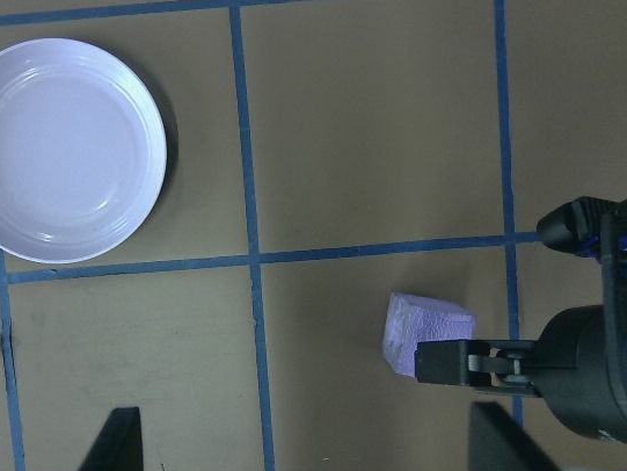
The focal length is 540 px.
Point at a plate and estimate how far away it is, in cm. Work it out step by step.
Location: (56, 138)
Edges: (55, 38), (55, 262)
Apparent span = 262 − 38 = 224 px
Actual span ≈ 19.9 cm
Depth = focal length × actual span / apparent span = 540 × 19.9 / 224 = 48.0 cm
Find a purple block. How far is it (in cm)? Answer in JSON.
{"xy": [416, 318], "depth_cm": 44.3}
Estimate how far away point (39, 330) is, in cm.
50.8
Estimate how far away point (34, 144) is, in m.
0.50
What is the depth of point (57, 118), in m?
0.49
